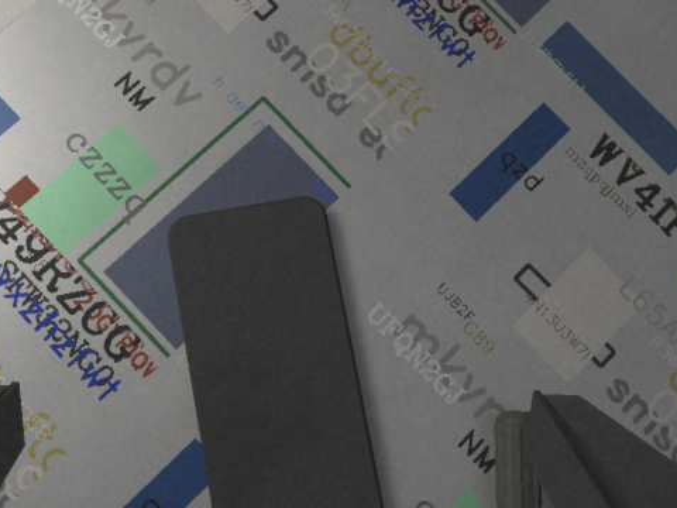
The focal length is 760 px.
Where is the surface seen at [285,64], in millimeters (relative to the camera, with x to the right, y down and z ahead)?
(-27, -97, 386)

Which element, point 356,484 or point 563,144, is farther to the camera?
point 563,144

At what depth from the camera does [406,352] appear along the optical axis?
1.217 feet

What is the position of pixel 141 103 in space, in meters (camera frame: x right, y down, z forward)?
(-0.098, -0.075, 0.373)

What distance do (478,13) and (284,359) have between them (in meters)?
0.208

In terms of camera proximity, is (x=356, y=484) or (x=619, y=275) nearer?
(x=356, y=484)

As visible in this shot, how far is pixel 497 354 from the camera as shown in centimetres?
37.6

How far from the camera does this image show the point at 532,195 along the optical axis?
39.1 centimetres

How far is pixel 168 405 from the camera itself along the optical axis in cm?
35.3

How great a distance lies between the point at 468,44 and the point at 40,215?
0.234 m

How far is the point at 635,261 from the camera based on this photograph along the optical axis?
1.287 ft

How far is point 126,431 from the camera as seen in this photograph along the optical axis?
13.74 inches

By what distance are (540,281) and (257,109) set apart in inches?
6.55

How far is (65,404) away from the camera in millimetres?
347

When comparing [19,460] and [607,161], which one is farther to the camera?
[607,161]

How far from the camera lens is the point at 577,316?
0.384m

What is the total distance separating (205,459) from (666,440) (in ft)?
0.737

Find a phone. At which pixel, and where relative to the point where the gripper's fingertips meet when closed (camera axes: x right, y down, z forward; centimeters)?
(272,359), offset (-2.1, 2.4, 23.6)
